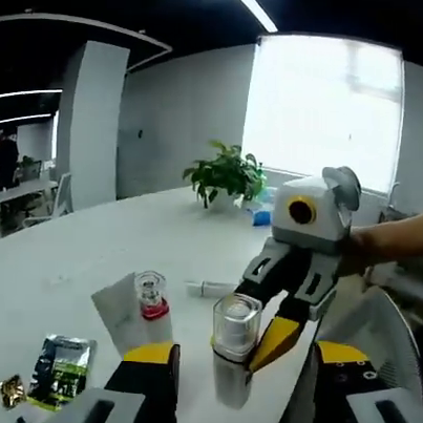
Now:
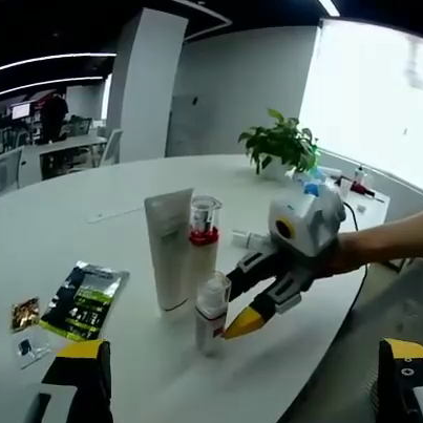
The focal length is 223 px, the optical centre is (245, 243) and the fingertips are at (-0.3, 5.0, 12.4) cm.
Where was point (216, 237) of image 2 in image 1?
[166, 309]
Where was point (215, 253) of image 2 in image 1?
[169, 322]
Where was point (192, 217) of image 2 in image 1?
[140, 296]
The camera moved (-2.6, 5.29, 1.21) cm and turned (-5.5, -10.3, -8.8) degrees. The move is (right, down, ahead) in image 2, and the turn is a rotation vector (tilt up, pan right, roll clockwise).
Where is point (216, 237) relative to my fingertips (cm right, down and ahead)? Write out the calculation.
Match in image 1: (166, 309)
Lens distortion: too large to triangulate
Depth ≈ 27.5 cm
Right of the camera = (x − centre x) × depth / focal length = (216 − 245) × 27.5 / 223 = -3.6 cm
Down from the camera = (y − centre y) × depth / focal length = (237 − 243) × 27.5 / 223 = -0.7 cm
Offset = (right, down, depth) − fingertips = (-3.6, -0.7, 27.5) − (-0.3, 5.0, 12.4) = (-3.3, -5.7, 15.1) cm
If I closed now, would that point be between the fingertips? no
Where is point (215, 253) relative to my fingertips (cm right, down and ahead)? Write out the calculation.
Match in image 1: (169, 322)
Lens distortion: too large to triangulate
Depth ≈ 28.9 cm
Right of the camera = (x − centre x) × depth / focal length = (215 − 245) × 28.9 / 223 = -3.9 cm
Down from the camera = (y − centre y) × depth / focal length = (253 − 243) × 28.9 / 223 = 1.3 cm
Offset = (right, down, depth) − fingertips = (-3.9, 1.3, 28.9) − (-0.3, 5.0, 12.4) = (-3.6, -3.7, 16.5) cm
If I closed now, would that point be between the fingertips? no
